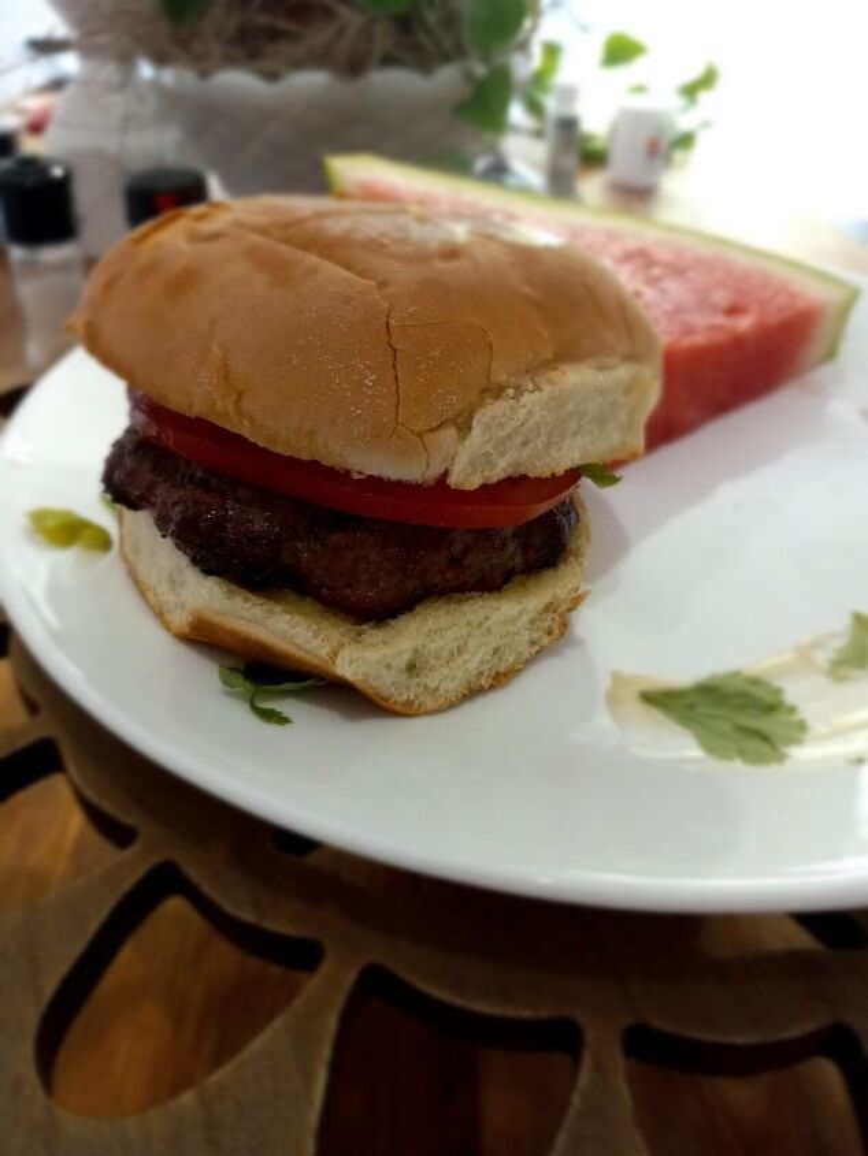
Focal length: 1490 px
Question: Estimate depth: the bottom bun @ (355,647). Answer in m.
Answer: 0.281m

Question: Would you say the watermelon slice @ (675,286) or the hamburger is farther from the camera?
Answer: the watermelon slice

Question: Check if pixel (697,294) is closer to camera than the beef patty.
Answer: no

Question: What's the depth to the tomato slice @ (340,480) (m)?
Answer: 0.280m

Question: Please compute the straight-line distance between the bottom bun @ (355,647) and the tomato slice @ (340,480). Answer in m.
Answer: 0.032m

